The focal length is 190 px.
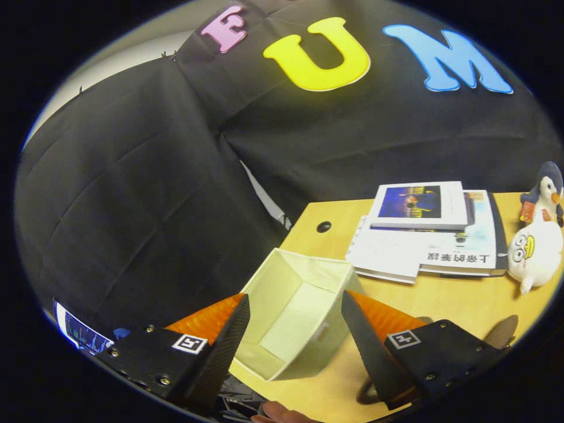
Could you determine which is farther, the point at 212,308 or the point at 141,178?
the point at 141,178

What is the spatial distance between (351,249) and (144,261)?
0.750 m

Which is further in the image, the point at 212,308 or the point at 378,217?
the point at 378,217

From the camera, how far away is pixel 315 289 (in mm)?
429

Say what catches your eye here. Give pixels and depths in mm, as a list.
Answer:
- storage box (295, 317): 382 mm
- desk (442, 297): 233 mm

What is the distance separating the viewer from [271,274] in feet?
1.243

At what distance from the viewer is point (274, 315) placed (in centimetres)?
39.0

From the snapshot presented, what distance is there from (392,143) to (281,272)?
19.84 inches

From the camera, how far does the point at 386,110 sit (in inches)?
15.12

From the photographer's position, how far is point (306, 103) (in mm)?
497

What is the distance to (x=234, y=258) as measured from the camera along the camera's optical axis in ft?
2.765

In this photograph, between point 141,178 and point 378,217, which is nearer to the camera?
point 378,217

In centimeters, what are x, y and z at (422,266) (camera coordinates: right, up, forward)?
(26.7, -12.1, 27.5)

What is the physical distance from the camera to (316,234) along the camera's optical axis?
645 millimetres

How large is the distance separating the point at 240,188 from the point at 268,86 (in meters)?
0.534

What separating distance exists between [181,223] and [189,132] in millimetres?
456

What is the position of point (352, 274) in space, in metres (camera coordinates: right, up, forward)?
(0.105, -0.108, 0.256)

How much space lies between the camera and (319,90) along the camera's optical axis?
1.442 feet
